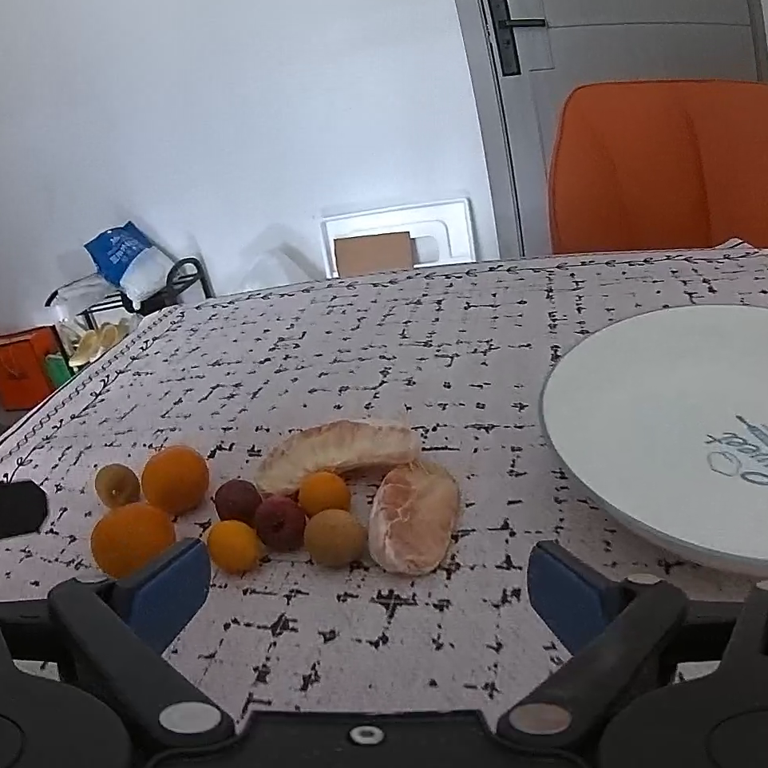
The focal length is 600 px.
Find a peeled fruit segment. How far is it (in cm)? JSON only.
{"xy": [418, 498], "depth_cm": 26.0}
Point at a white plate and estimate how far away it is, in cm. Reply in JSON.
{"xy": [755, 441], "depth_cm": 24.8}
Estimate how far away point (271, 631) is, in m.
0.227
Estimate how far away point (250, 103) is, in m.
1.640
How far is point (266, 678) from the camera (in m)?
0.207
